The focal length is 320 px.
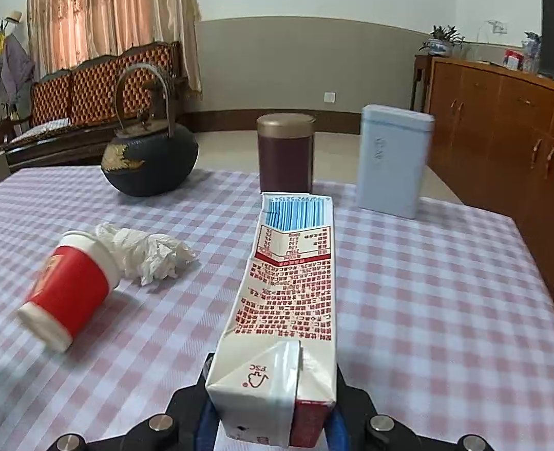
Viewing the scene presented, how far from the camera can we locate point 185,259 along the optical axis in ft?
0.935

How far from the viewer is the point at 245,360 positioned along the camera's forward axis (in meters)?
0.082

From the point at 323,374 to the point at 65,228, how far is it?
1.392 feet

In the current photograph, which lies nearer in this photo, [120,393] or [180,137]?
[120,393]

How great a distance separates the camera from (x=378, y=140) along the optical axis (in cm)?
34.0

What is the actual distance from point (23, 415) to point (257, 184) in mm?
394

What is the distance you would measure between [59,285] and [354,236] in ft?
0.918

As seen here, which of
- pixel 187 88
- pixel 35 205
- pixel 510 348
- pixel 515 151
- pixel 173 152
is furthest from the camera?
pixel 187 88

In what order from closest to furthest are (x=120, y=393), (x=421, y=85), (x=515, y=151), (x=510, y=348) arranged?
(x=120, y=393) → (x=510, y=348) → (x=515, y=151) → (x=421, y=85)

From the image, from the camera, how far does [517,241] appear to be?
1.083 feet

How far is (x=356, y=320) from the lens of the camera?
0.744ft

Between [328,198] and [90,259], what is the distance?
0.181m

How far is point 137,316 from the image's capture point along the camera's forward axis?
0.761 feet

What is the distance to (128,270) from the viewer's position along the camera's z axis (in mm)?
256

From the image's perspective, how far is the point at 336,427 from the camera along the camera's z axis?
2.83 inches

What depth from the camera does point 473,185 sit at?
4.543 feet

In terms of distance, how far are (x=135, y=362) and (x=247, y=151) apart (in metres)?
1.973

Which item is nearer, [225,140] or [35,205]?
[35,205]

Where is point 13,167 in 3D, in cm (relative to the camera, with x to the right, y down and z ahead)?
(-214.2, -59.8, 190.7)

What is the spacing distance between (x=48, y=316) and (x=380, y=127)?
36.2 centimetres

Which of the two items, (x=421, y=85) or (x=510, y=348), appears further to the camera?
(x=421, y=85)

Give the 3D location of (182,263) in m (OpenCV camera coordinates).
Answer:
(-0.089, 0.034, 0.288)

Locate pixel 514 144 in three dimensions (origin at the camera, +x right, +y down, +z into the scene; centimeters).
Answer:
(98.4, -39.2, 102.1)
